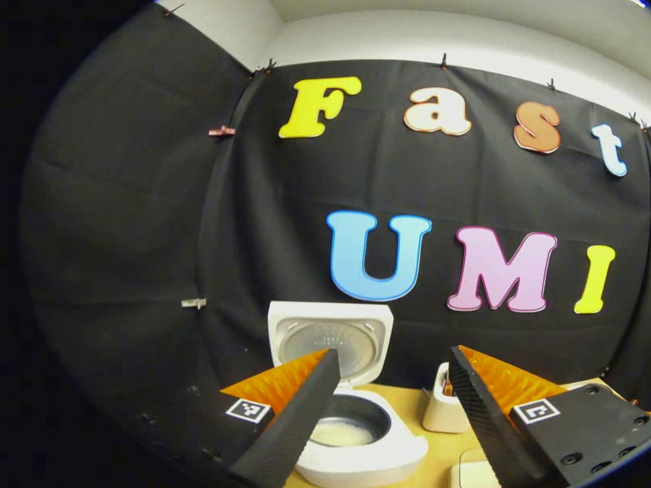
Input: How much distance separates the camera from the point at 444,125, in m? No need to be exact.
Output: 0.70 m
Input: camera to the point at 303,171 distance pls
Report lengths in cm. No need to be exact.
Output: 84 cm
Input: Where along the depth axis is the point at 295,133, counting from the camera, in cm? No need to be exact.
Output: 85 cm
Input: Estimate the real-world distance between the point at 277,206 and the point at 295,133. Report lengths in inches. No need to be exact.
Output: 12 in
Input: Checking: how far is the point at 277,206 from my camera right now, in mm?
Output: 872 mm
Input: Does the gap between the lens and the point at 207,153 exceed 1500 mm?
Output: no
